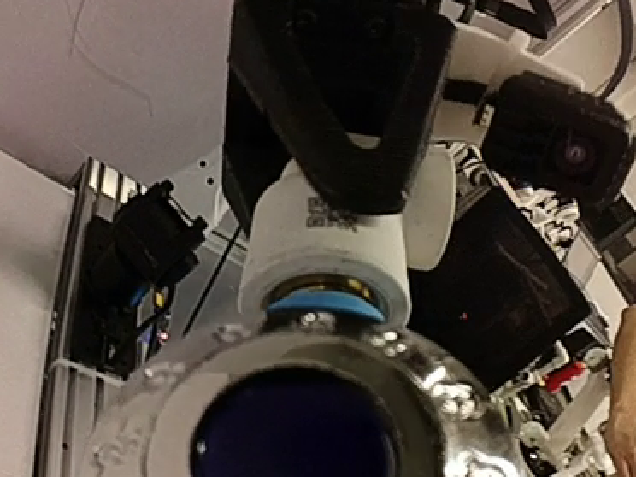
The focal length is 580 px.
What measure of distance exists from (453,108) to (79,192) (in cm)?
58.1

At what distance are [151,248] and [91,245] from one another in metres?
0.142

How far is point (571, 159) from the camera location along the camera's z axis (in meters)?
0.187

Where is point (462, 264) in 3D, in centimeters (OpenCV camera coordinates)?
(42.2, 7.5, 166.6)

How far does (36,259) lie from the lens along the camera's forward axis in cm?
56.9

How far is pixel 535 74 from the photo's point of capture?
0.191 metres

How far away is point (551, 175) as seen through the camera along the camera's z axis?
19.4 cm

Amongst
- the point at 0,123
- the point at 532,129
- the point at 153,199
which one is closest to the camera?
the point at 532,129

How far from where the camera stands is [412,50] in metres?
0.153

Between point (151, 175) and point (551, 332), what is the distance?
4.405ft

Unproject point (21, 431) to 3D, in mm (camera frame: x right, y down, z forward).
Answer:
(-254, 166, 436)

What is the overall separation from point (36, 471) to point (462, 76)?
448 millimetres

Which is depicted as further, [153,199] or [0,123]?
[0,123]

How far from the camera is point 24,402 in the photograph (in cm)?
45.7

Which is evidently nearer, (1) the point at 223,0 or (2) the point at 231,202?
(2) the point at 231,202

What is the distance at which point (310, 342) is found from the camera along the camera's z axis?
93 millimetres

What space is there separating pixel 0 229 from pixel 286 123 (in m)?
0.532

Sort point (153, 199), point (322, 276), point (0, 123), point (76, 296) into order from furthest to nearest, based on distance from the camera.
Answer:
1. point (0, 123)
2. point (76, 296)
3. point (153, 199)
4. point (322, 276)

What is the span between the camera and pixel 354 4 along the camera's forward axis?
0.522ft

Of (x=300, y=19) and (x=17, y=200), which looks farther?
(x=17, y=200)

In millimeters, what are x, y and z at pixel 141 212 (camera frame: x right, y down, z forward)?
(-162, -23, 517)

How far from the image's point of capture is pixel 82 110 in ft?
2.105

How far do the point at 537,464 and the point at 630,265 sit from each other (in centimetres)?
437.5
